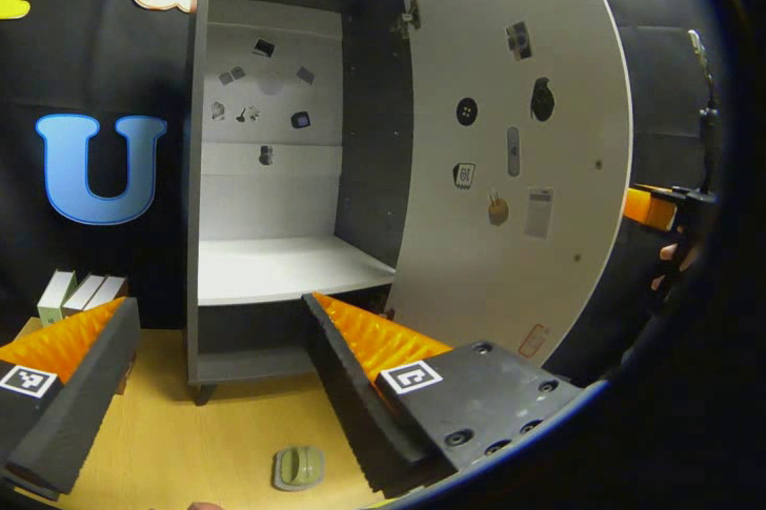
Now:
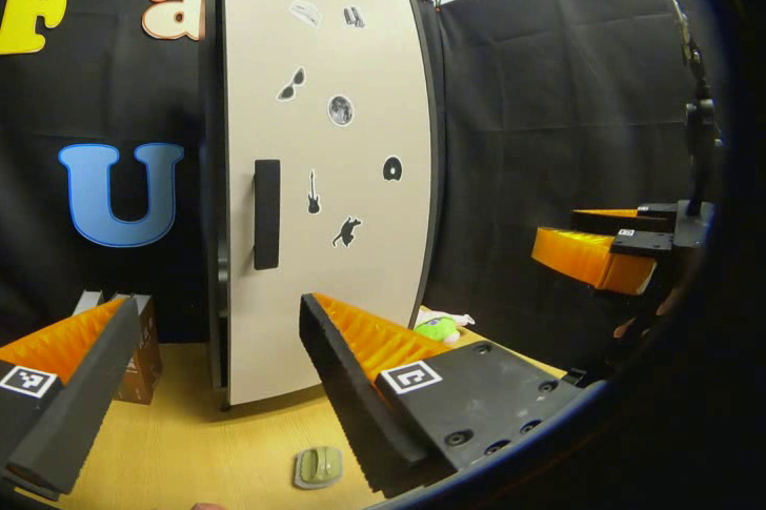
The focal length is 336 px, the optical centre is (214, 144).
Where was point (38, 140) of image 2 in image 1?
[16, 109]
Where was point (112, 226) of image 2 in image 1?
[88, 202]
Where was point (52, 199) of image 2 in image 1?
[27, 172]
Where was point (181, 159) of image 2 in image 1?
[163, 133]
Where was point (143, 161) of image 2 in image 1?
[124, 134]
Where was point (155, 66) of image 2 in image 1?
[142, 37]
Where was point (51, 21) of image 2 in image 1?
out of view
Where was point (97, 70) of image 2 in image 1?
[81, 39]
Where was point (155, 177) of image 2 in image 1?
[135, 151]
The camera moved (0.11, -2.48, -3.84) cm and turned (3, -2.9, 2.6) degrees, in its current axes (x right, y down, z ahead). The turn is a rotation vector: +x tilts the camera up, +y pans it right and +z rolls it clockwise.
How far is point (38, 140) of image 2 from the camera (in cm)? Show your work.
In image 1: (16, 109)
Lens distortion: too large to triangulate
Depth by eye ≈ 81.8 cm
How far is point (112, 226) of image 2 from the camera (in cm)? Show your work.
In image 1: (88, 202)
Lens distortion: too large to triangulate
Depth by eye ≈ 86.2 cm
